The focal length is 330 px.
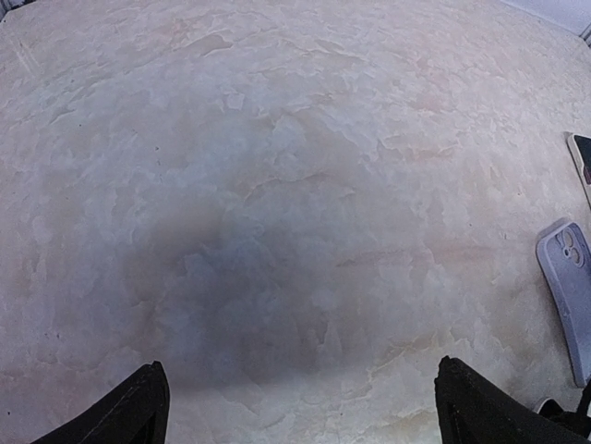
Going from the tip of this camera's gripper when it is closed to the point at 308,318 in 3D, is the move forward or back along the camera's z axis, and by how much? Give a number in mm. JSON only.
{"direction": "forward", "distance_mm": 98}

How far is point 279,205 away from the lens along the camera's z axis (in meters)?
0.215

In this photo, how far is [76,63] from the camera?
0.244 metres

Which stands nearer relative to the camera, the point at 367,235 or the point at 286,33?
the point at 367,235

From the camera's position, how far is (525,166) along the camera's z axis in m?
0.261

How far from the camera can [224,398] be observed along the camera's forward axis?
0.169 metres

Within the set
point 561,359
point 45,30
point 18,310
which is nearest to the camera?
point 18,310

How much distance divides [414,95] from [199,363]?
27.5 centimetres

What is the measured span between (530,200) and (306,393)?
25.4cm

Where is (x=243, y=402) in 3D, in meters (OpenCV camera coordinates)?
(-0.031, 0.106, 0.170)

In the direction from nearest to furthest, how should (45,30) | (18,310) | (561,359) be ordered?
(18,310) → (561,359) → (45,30)

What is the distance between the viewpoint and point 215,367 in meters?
0.175

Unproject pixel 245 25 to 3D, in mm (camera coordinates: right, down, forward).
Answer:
(-50, -194, 279)

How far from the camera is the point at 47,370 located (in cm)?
15.6

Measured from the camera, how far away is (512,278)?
218 millimetres

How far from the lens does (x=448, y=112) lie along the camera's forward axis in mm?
269

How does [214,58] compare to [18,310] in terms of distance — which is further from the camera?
[214,58]

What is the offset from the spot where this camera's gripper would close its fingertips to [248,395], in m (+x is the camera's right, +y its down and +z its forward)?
(-0.029, 0.050, 0.078)

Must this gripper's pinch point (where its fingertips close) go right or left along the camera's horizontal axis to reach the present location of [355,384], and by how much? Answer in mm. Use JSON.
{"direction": "right", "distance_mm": 35}

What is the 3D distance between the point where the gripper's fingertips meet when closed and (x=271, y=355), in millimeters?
93

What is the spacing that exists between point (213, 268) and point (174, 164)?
0.265ft

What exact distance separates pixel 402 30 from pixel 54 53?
0.381 meters

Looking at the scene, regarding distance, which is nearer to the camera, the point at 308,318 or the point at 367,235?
the point at 308,318

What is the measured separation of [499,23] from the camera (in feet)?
1.196

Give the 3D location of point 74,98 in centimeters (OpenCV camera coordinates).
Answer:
(-19.7, -11.0, 22.9)

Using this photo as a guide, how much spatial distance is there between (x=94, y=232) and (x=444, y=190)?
0.259m

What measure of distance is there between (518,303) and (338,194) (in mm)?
169
